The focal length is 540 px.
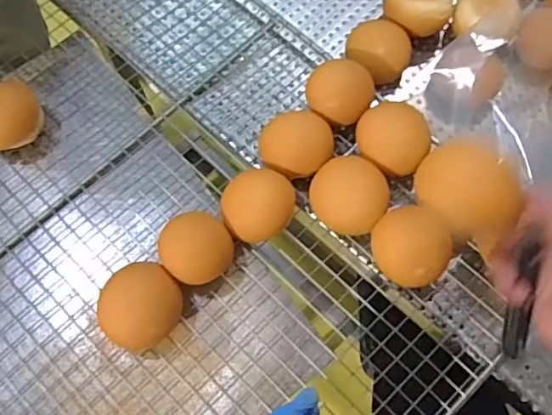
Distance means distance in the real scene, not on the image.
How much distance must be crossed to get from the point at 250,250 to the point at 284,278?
0.159 ft

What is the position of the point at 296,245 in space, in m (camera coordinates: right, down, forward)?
(0.022, 0.040, 0.575)

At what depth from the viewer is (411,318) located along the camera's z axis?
0.548 meters

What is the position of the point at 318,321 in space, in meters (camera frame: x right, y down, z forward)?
(0.043, 0.118, 0.557)

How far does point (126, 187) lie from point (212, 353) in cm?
20.7

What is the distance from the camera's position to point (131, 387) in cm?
54.0

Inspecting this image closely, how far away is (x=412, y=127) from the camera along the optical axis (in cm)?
57.0

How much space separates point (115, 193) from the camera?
60.4 centimetres

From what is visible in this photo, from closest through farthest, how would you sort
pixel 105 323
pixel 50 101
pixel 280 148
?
pixel 105 323 < pixel 280 148 < pixel 50 101

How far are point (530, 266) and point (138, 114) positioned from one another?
45.1 cm

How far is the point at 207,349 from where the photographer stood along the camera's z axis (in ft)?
1.816

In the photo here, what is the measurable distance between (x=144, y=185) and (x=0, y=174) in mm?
166

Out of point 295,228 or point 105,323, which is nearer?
point 105,323

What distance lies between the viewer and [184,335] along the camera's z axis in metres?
0.555

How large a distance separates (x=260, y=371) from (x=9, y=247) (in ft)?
0.978

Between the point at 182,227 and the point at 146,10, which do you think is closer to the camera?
the point at 182,227

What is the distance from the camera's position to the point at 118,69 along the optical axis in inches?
25.75

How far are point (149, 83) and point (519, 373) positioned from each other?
51.7 cm

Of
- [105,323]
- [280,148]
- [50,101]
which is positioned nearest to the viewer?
[105,323]

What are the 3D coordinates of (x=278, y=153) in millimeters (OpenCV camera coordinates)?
(3, -58, 576)

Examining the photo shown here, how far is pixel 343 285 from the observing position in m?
0.563

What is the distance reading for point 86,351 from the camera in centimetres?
55.3
